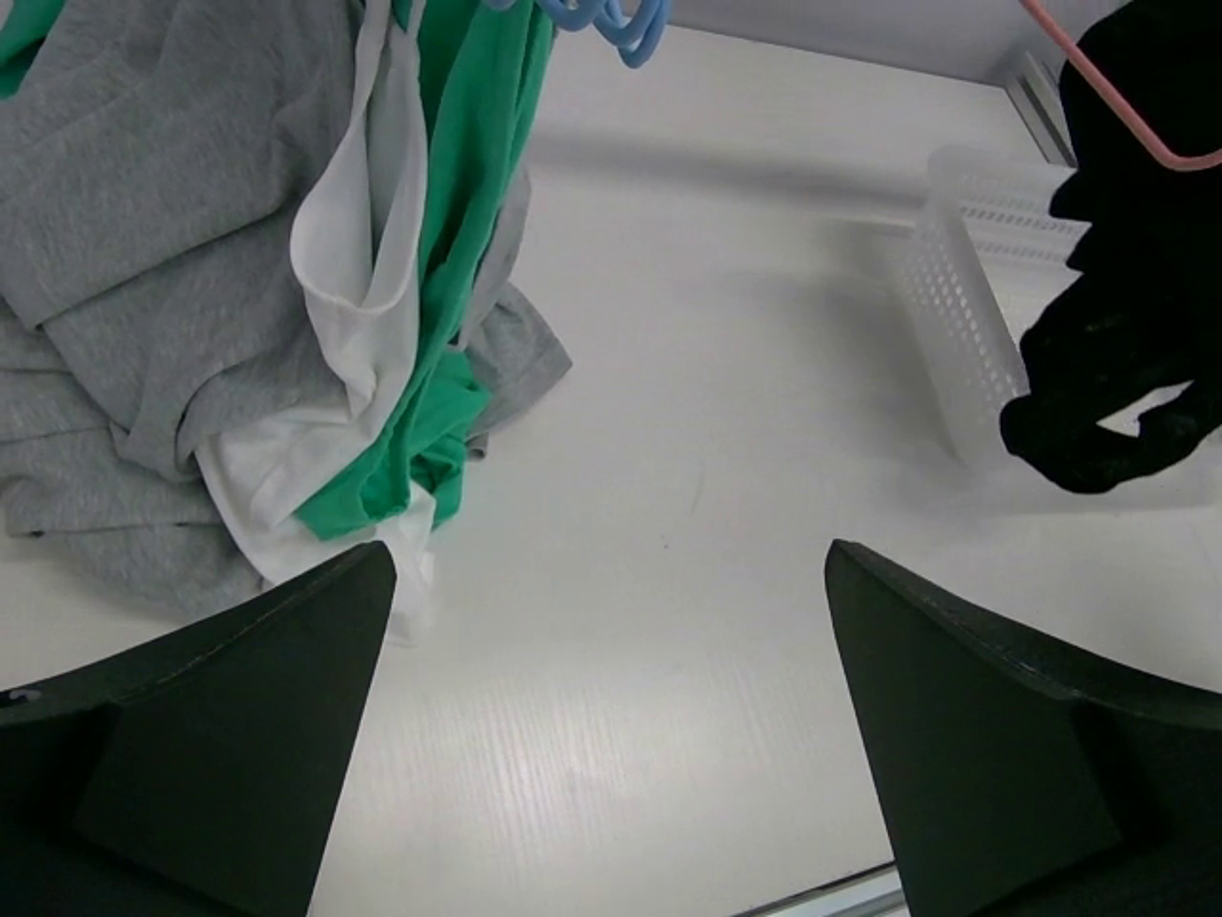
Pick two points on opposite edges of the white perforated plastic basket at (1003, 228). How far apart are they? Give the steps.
Actual span ~ 22.6 cm
Edges: (951, 435), (1012, 161)
Span in pixels = sqrt((1012 - 951)**2 + (435 - 161)**2) = 281 px
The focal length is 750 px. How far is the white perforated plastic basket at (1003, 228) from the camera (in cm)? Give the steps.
Distance = focal length * actual span / span in pixels = 750 * 22.6 / 281 = 60.3 cm
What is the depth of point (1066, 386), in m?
0.422
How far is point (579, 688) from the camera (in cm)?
40.6
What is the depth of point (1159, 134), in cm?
36.5
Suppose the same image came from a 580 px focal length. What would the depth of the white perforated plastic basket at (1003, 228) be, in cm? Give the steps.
Distance = focal length * actual span / span in pixels = 580 * 22.6 / 281 = 46.6 cm
